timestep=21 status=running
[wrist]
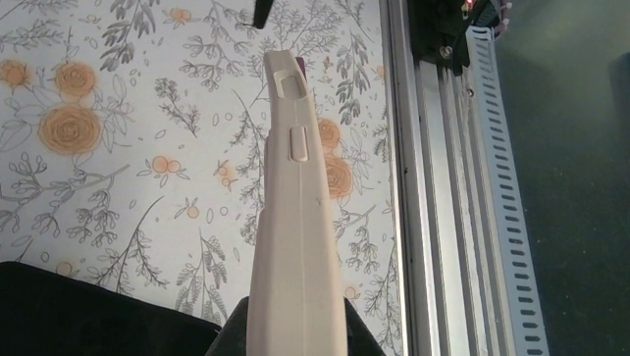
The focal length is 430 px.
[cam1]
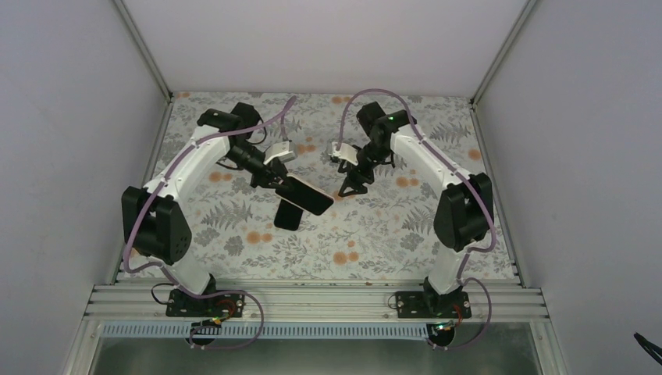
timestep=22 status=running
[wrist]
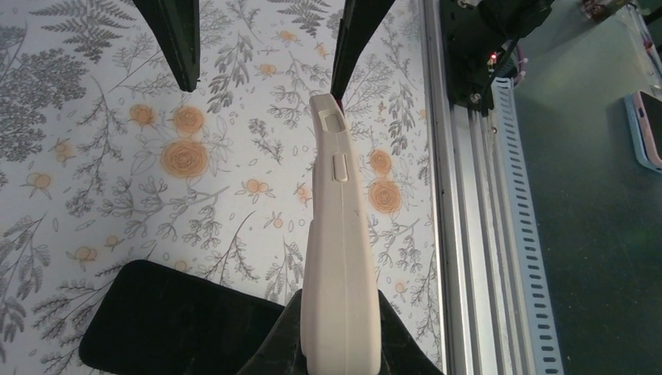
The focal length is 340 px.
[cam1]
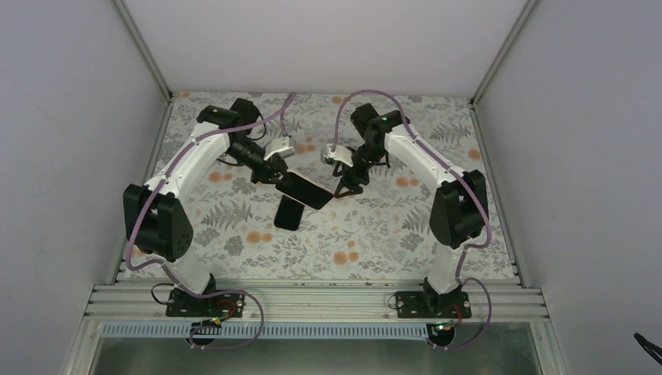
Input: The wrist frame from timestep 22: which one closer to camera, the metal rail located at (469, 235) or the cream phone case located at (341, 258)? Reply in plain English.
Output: It looks like the cream phone case is nearer.
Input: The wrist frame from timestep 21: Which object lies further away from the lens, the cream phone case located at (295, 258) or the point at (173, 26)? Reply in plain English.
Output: It's the point at (173, 26).
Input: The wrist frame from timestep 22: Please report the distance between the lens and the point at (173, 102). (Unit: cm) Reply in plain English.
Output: 31.9 cm, roughly.
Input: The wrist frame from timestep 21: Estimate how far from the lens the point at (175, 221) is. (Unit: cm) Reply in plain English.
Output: The camera is 29.5 cm from the point at (175, 221).
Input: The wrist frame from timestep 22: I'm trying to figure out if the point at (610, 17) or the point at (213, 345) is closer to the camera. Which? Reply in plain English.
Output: The point at (213, 345) is nearer the lens.
